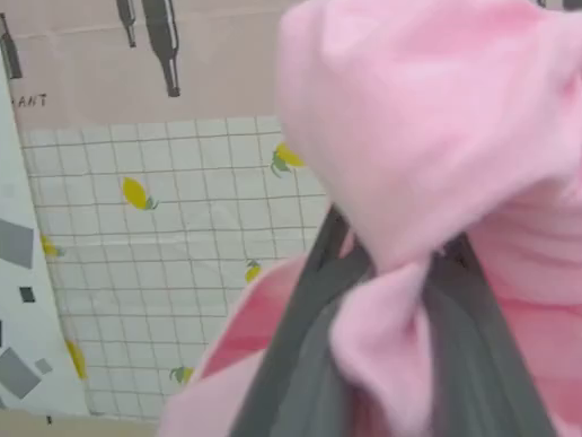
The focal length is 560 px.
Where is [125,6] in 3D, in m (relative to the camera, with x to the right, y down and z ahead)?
(-0.244, -0.316, 0.816)

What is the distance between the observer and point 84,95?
88.8cm

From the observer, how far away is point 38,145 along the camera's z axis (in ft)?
3.092

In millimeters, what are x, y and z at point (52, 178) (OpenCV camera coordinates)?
(-389, -70, 959)

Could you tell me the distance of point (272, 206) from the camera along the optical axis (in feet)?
2.836

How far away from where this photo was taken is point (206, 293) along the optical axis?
3.136ft

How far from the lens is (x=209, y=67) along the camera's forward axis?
813 millimetres

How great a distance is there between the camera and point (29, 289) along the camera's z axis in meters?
1.053

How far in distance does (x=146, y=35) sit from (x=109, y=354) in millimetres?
571

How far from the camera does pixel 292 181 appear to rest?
83.9 cm

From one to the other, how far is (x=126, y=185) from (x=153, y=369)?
0.341 metres

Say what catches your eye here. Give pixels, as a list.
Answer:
- garment (506, 133)

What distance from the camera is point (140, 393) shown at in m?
1.076
